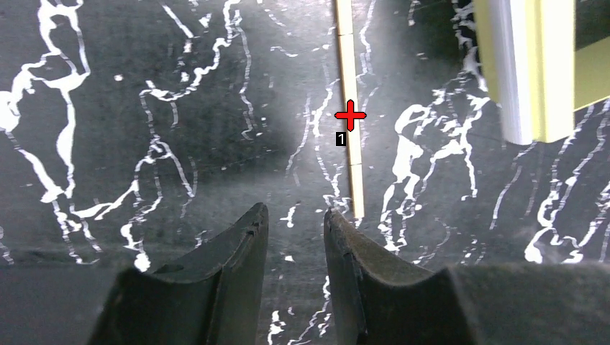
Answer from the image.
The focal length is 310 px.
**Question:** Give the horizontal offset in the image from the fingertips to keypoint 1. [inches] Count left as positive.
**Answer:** -1.2

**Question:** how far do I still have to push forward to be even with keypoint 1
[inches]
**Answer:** 2.3

